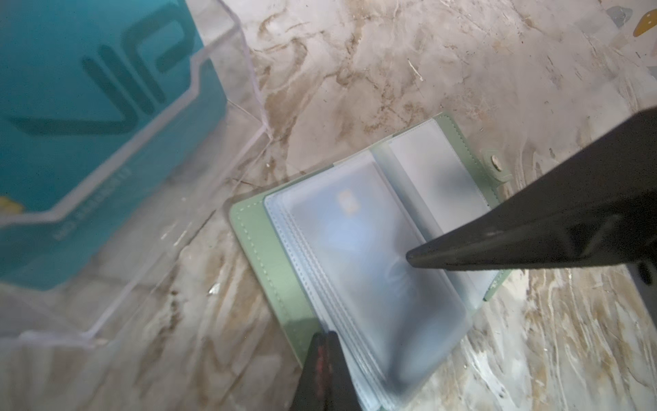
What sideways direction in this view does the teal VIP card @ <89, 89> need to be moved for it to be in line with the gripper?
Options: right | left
right
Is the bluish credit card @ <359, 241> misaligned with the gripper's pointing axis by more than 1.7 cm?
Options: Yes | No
Yes
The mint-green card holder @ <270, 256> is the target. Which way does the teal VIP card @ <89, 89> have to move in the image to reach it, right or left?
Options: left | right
right
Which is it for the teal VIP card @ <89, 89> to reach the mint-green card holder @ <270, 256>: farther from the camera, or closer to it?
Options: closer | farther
farther
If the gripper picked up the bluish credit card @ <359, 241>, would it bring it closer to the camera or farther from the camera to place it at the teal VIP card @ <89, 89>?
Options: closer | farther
closer
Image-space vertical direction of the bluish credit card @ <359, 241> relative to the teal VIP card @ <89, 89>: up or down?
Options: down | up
down
